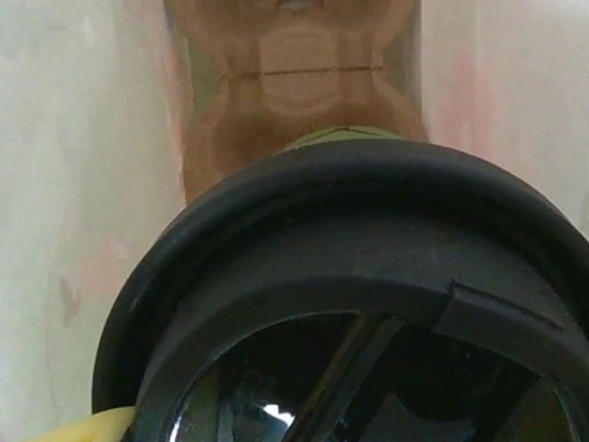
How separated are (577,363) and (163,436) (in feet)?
0.18

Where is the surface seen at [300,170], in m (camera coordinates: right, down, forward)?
(0.001, -0.007, 0.082)

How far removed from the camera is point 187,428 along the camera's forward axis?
0.08 meters

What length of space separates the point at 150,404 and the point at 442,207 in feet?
0.15

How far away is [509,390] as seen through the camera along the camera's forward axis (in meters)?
0.08

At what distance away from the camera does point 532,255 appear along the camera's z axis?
0.09m

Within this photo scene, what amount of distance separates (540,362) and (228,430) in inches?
1.66

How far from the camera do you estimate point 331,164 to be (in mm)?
82

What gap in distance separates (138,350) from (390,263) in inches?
1.74

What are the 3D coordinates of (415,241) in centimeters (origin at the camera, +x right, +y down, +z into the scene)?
(1.5, 0.3, 7.6)

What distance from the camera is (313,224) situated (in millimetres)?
81

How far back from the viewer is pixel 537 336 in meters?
0.07

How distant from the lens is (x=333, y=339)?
78 millimetres

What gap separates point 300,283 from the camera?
7.1 cm

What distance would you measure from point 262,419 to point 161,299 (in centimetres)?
2.3

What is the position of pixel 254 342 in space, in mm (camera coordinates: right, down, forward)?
(-5, 15, 79)

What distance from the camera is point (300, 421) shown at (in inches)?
3.23
